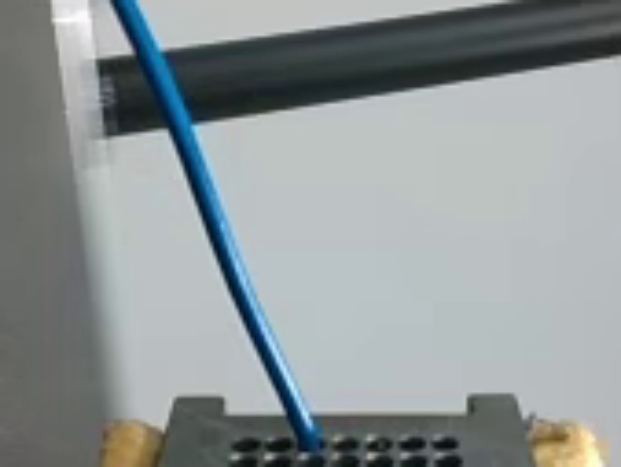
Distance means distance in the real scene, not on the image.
how far is it the point at (611, 141) to the point at (273, 86)
Tell me briefly.
=> They're about 0.876 metres apart.
Could you estimate how far the point at (34, 432) is from the camera? Tell me briefly.
=> Estimated at 0.423 metres.
Does the point at (273, 86) appear deeper in the image than the point at (611, 141)?
=> Nope
How far away does the point at (328, 9) sit from the point where this was shot? Tell me briefly.
=> Roughly 1.094 metres from the viewpoint.
